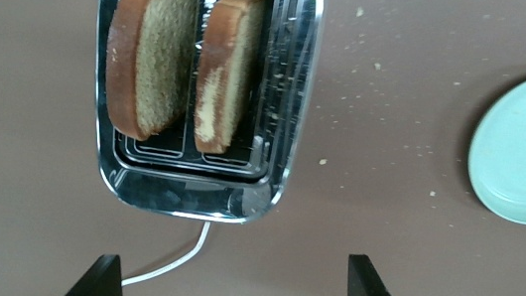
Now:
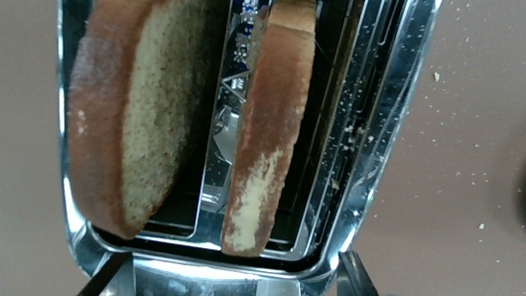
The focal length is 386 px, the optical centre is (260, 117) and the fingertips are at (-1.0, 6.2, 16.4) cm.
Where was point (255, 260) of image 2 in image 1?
[225, 175]
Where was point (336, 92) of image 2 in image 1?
[267, 51]
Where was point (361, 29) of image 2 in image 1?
[275, 9]
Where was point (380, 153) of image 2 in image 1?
[300, 89]
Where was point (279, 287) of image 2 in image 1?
[242, 194]
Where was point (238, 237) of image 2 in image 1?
[203, 129]
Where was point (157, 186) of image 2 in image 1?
[157, 114]
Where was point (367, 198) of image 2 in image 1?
[296, 123]
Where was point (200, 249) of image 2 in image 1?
[187, 169]
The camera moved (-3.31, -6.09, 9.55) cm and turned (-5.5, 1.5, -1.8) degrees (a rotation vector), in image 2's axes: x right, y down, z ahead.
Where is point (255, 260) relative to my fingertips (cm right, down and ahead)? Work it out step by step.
In image 1: (225, 175)
Lens distortion: small
Without the rotation = (225, 175) rotated by (5.5, -1.5, 1.8) degrees = (214, 136)
Disparity in y = 136 - 260 = -124 px
Pixels from centre = 136 - 117 = 19 px
Depth = (focal length * move down - pixels from centre * move ahead) / disparity = (386 * (-6.09) - 19 * 9.55) / (-124) = (-2350.74 - 181.45) / (-124) = -2532.19 / (-124) = 20.4 cm
Right of the camera = (x - centre x) * depth / focal length = (255 - 260) * 20.4 / 386 = -0.3 cm
Down from the camera = (y - centre y) * depth / focal length = (260 - 117) * 20.4 / 386 = 7.6 cm
Offset = (right, down, depth) - fingertips = (-0.3, 7.6, 20.4) - (-1.0, 6.2, 16.4) = (0.7, 1.4, 4.0) cm
Between the fingers? no
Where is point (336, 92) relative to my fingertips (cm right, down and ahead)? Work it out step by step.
In image 1: (267, 51)
Lens distortion: small
Without the rotation = (267, 51) rotated by (5.5, -1.5, 1.8) degrees = (260, 12)
Disparity in y = 12 - 92 = -80 px
Pixels from centre = 12 - 117 = -105 px
Depth = (focal length * move down - pixels from centre * move ahead) / disparity = (386 * (-6.09) - (-105) * 9.55) / (-80) = (-2350.74 - (-1002.75)) / (-80) = -1347.99 / (-80) = 16.8 cm
Right of the camera = (x - centre x) * depth / focal length = (336 - 260) * 16.8 / 386 = 3.3 cm
Down from the camera = (y - centre y) * depth / focal length = (92 - 117) * 16.8 / 386 = -1.1 cm
Offset = (right, down, depth) - fingertips = (3.3, -1.1, 16.8) - (-1.0, 6.2, 16.4) = (4.3, -7.3, 0.4) cm
Between the fingers? no
